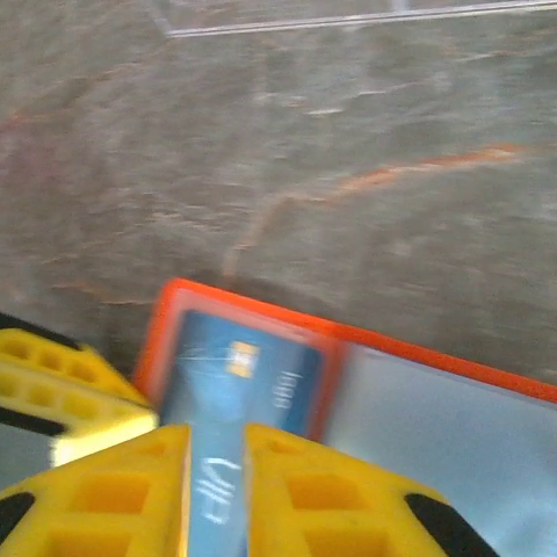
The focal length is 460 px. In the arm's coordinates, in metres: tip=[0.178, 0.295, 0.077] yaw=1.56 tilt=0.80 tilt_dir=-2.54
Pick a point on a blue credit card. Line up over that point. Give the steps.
Blue credit card: pixel (239, 374)
Spot straight below the gripper: (306, 415)
Offset right in the image ≈ -0.022 m
Offset up in the image ≈ 0.012 m
Image right, in the arm's axes = (cos(yaw), sin(yaw)) = (cos(1.56), sin(1.56)) = (0.011, 1.000)
Image up, in the arm's axes = (-sin(yaw), cos(yaw)) = (-1.000, 0.011)
Move = offset right × image right + offset up × image up = -0.022 × (0.011, 1.000) + 0.012 × (-1.000, 0.011) = (-0.012, -0.022) m
Target = tip + move = (0.178, 0.295) + (-0.012, -0.022) = (0.166, 0.273) m
Distance to move = √((-0.012)² + (-0.022)²) = 0.025 m
Already lined up (within 0.02 m)? 0.025 ≥ 0.02, so no
